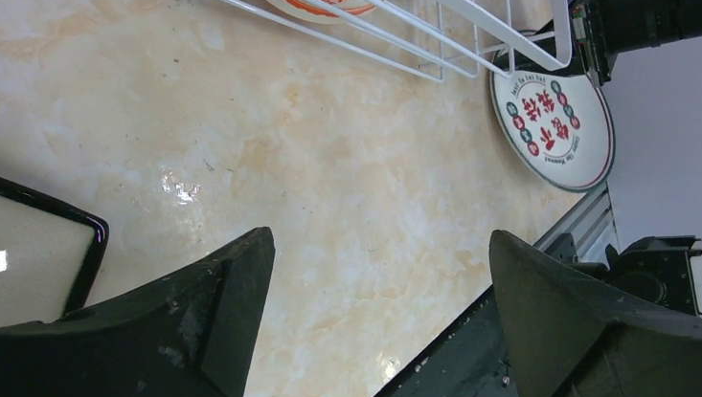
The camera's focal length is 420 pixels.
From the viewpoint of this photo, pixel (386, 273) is 0.302 meters away.
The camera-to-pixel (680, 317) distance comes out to 0.073 meters.
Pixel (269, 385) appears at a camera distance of 0.233 meters.
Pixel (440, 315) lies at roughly 0.340 meters from the camera.
